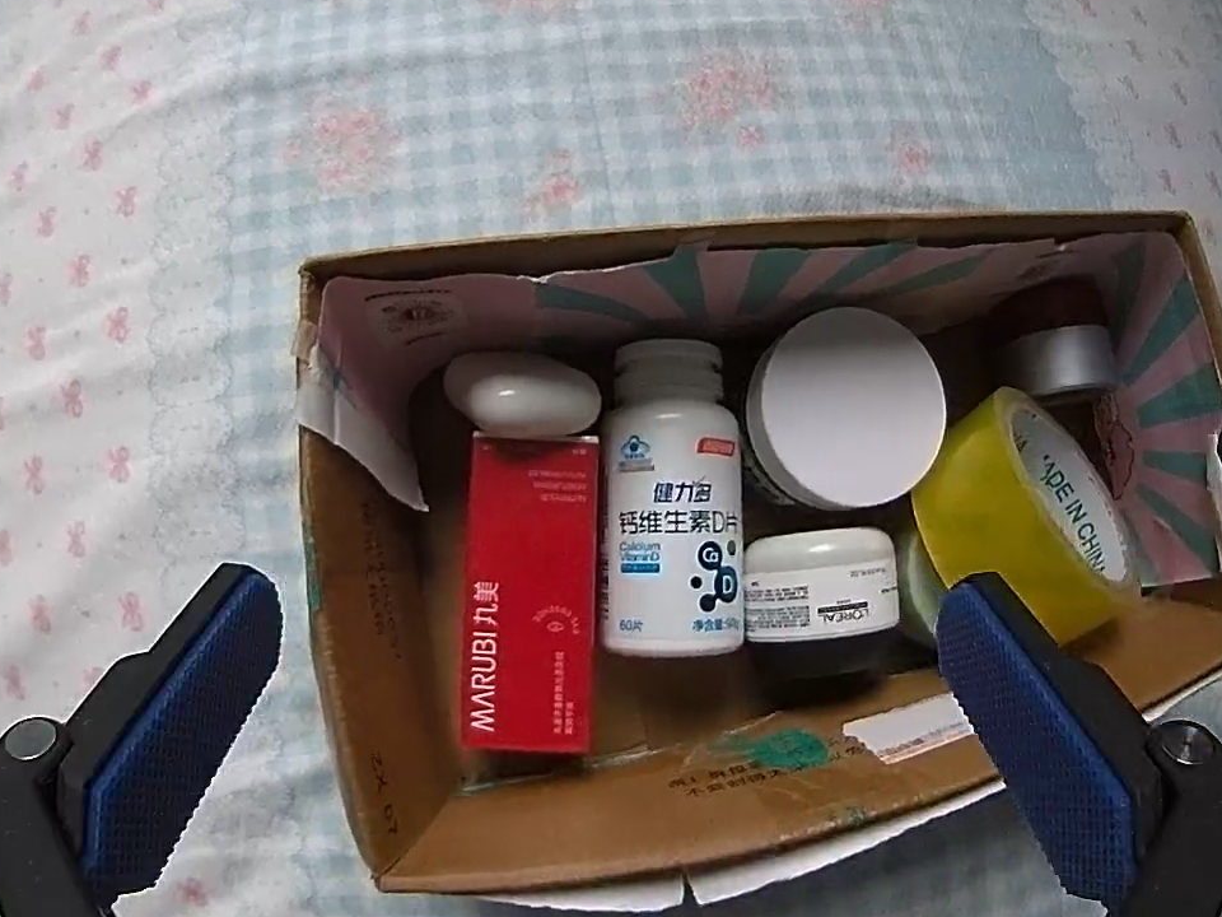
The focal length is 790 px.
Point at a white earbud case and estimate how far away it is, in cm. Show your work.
Location: (522, 392)
Edges: (446, 393), (601, 399)
Size in the image = sqrt((601 - 446)^2 + (399 - 393)^2) = 155 px
Physical size: about 5.0 cm
Depth = focal length * physical size / size in the image = 790 * 5.0 / 155 = 25.5 cm
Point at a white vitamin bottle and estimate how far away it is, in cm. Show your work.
Location: (672, 517)
Edges: (672, 339), (672, 659)
Size in the image = 659 - 339 = 320 px
Physical size: about 10.5 cm
Depth = focal length * physical size / size in the image = 790 * 10.5 / 320 = 25.9 cm
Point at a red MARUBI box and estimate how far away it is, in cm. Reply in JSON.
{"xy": [528, 592], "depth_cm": 23.5}
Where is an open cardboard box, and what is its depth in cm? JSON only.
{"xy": [651, 827], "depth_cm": 18.7}
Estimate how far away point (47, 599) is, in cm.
25.0
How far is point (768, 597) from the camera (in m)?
0.243
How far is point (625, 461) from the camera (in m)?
0.252
